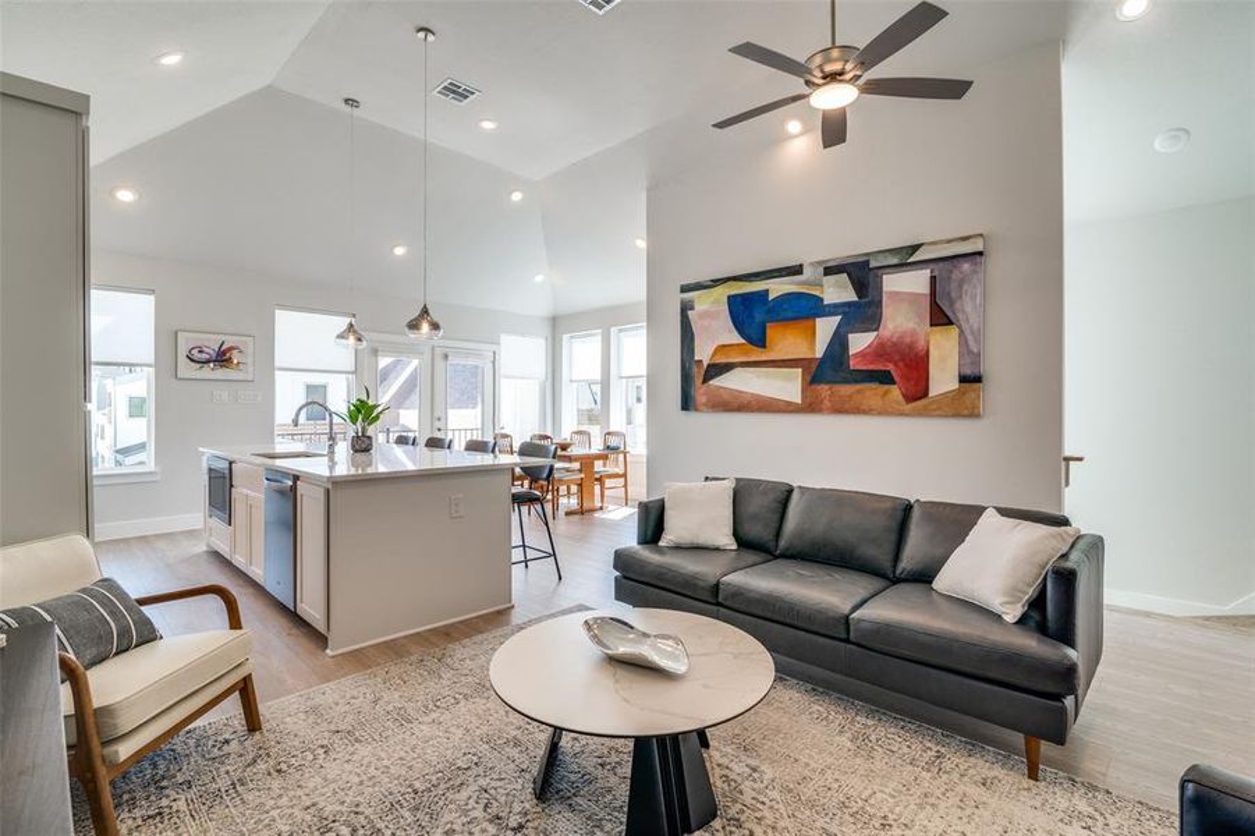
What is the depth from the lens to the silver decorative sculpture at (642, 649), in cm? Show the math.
Opposite edges: (583, 627), (689, 663)
Physical span across the view ≈ 39.0 cm
Apparent span = √((689 − 583)² + (663 − 627)²) = 112 px
Focal length ≈ 560 px
Depth = focal length × physical span ÷ apparent span = 560 × 39.0 ÷ 112 = 195.0 cm
